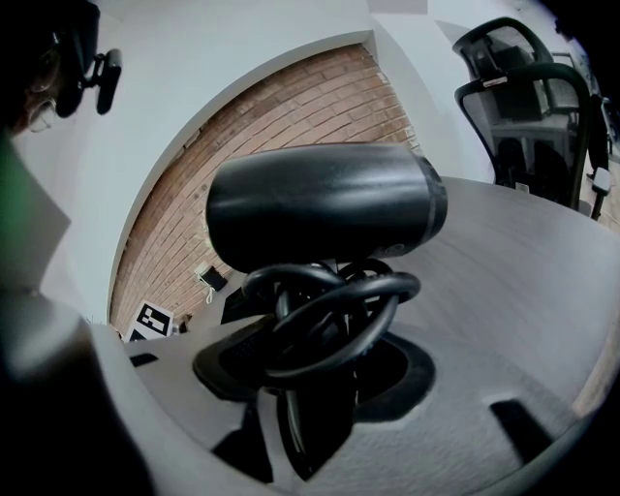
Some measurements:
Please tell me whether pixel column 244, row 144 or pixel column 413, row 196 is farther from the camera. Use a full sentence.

Between pixel column 244, row 144 and pixel column 413, row 196, the more distant from the lens is pixel column 244, row 144.

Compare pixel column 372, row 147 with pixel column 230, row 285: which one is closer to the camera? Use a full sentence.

For pixel column 372, row 147 versus pixel column 230, row 285, closer to the camera is pixel column 372, row 147.

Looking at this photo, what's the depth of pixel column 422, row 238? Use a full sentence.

The depth of pixel column 422, row 238 is 7.7 cm.

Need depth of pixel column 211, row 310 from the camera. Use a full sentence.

In camera coordinates, pixel column 211, row 310 has a depth of 50.7 cm.

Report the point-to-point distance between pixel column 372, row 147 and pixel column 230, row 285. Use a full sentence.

The direct distance between pixel column 372, row 147 and pixel column 230, row 285 works out to 73.8 cm.

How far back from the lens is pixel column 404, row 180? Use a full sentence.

Pixel column 404, row 180 is at a depth of 6.2 cm.

